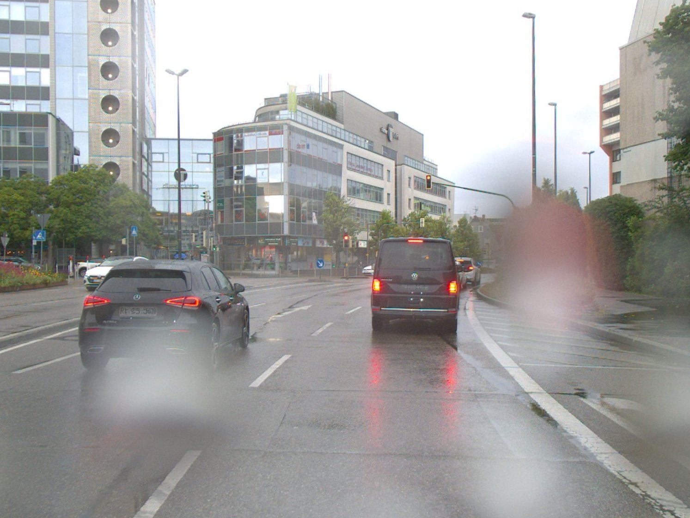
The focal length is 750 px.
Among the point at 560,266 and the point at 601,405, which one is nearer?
the point at 601,405

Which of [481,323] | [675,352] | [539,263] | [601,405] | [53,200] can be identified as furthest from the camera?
[53,200]

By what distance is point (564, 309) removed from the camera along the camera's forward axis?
788 inches

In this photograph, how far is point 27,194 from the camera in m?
75.0

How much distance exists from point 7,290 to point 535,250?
19478mm

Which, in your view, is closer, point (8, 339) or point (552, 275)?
point (8, 339)

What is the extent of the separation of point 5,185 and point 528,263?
218ft

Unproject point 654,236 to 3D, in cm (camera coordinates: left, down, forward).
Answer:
(-1185, -83, 2879)

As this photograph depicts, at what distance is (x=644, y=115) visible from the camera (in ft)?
113

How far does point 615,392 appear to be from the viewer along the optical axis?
29.0ft

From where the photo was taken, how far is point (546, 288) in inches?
853

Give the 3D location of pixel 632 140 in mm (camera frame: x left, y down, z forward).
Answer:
(-13499, -5309, 35294)

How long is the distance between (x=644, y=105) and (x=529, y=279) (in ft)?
49.7

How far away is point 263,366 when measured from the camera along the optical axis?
10.5 meters

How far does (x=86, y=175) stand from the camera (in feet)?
248

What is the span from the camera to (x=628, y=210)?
32.7m

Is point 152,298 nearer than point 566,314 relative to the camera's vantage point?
Yes

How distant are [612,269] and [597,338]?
61.5 ft

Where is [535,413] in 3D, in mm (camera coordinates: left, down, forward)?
(-1904, 1473, 7487)

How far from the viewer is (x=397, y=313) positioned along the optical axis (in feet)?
50.6

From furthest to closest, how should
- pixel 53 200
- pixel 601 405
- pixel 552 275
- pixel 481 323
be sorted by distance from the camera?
pixel 53 200
pixel 552 275
pixel 481 323
pixel 601 405

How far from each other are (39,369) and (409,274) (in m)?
8.27

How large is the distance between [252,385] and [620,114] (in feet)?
105
